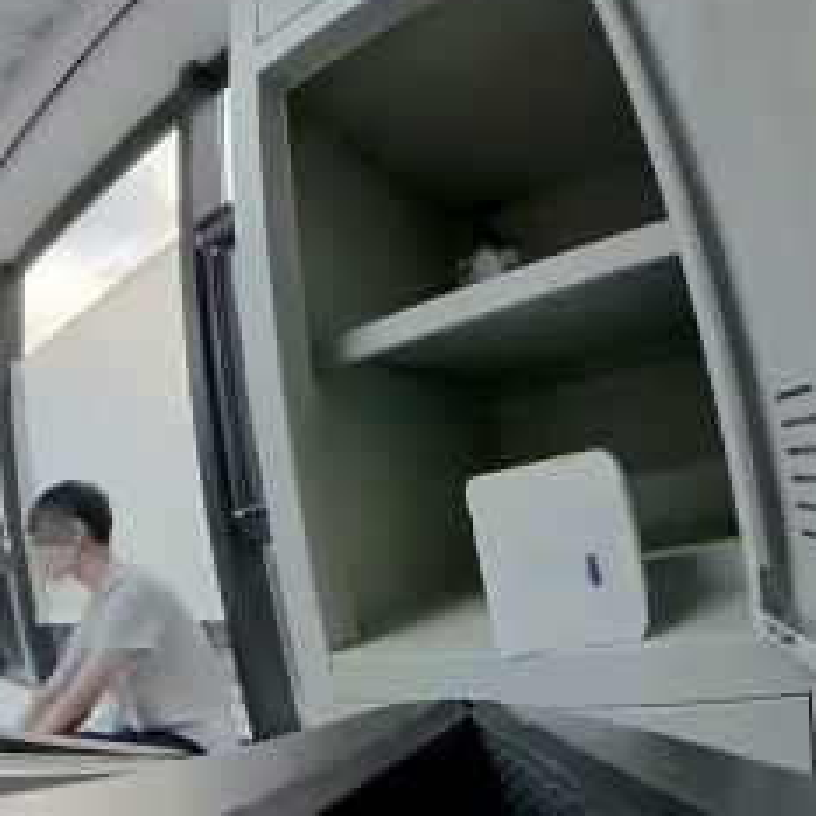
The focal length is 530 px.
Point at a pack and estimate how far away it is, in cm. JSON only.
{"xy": [562, 555], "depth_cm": 24.1}
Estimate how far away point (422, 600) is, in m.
0.392
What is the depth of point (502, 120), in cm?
45.9
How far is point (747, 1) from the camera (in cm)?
12.2
